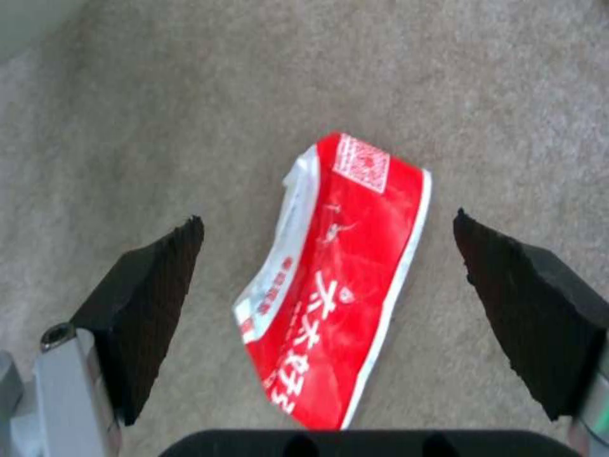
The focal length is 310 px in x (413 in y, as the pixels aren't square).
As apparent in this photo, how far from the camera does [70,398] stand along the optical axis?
0.191 feet

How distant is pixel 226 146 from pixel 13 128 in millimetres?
217

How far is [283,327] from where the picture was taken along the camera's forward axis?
20.5cm

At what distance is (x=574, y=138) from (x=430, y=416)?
0.596 ft

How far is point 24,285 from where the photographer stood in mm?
282

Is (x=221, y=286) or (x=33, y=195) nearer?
(x=221, y=286)

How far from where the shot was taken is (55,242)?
280 millimetres

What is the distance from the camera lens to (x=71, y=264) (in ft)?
0.907

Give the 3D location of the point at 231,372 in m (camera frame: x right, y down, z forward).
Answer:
(-0.060, 0.086, 0.250)

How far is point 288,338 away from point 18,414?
16.0 centimetres

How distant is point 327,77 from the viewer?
9.95 inches

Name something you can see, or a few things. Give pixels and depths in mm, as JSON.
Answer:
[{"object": "packet", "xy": [335, 280], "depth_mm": 218}]

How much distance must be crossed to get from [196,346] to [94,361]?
20.1cm

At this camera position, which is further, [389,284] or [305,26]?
[305,26]

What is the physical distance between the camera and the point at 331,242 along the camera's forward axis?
215 millimetres

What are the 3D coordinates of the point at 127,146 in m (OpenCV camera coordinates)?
(-0.162, -0.057, 0.279)

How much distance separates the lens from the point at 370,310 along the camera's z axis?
0.217 m

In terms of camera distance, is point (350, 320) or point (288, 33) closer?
point (350, 320)
